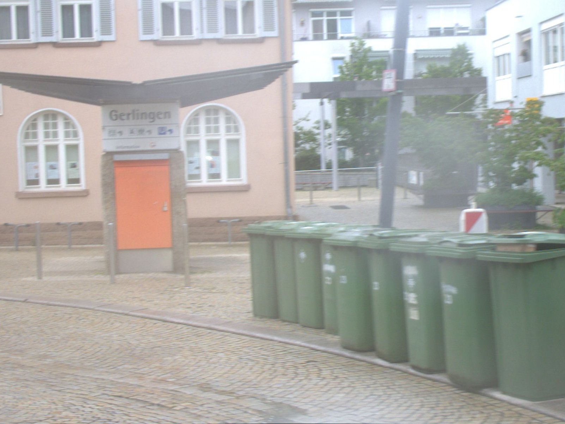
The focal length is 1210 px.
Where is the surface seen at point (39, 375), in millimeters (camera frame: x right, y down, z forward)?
(-2234, 1490, 11123)

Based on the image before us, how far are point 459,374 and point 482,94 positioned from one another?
62.7m

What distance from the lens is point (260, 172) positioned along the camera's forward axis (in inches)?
1194

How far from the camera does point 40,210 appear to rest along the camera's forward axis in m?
30.0

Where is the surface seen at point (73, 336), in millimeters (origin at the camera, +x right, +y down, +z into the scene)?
(-2346, 1390, 13588)

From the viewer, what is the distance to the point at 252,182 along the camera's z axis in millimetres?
30564

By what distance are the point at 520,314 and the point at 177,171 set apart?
40.8 feet

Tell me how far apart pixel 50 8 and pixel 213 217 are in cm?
646

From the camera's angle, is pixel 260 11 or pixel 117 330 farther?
pixel 260 11

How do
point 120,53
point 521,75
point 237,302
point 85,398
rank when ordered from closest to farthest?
point 85,398 < point 237,302 < point 120,53 < point 521,75

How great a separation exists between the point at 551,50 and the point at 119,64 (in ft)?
55.0

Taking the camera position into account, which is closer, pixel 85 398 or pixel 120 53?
pixel 85 398

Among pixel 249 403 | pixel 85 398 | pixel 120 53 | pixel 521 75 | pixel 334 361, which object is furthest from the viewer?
pixel 521 75

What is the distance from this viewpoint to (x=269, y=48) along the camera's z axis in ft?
99.0

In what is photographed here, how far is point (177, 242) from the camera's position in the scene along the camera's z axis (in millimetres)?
20103

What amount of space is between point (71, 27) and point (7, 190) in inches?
169

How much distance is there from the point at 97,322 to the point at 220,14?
16.5m

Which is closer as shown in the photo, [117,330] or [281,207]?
[117,330]

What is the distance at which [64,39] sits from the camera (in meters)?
29.7

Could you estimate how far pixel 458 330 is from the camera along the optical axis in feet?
28.5

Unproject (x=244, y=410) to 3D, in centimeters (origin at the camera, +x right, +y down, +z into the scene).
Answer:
(-28, 147, 902)

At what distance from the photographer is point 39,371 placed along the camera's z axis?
1149 centimetres

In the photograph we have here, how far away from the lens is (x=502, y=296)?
8.22 metres
